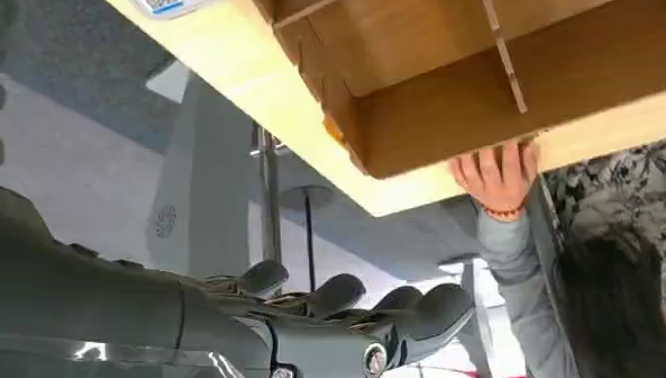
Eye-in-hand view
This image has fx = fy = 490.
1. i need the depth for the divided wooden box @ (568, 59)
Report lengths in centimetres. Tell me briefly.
The divided wooden box @ (568, 59) sits 25.6 centimetres from the camera.
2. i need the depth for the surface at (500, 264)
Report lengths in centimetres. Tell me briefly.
The surface at (500, 264) sits 81.0 centimetres from the camera.
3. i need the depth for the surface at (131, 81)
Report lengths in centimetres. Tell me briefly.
The surface at (131, 81) sits 137.4 centimetres from the camera.
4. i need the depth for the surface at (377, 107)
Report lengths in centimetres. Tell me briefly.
The surface at (377, 107) sits 29.9 centimetres from the camera.
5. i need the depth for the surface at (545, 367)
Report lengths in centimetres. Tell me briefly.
The surface at (545, 367) sits 76.4 centimetres from the camera.
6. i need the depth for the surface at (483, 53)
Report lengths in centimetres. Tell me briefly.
The surface at (483, 53) sits 28.1 centimetres from the camera.
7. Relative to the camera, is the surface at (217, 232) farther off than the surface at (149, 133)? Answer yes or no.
no
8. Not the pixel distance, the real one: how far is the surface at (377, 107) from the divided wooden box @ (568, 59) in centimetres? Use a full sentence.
Measured point to point, the surface at (377, 107) and the divided wooden box @ (568, 59) are 10.8 centimetres apart.
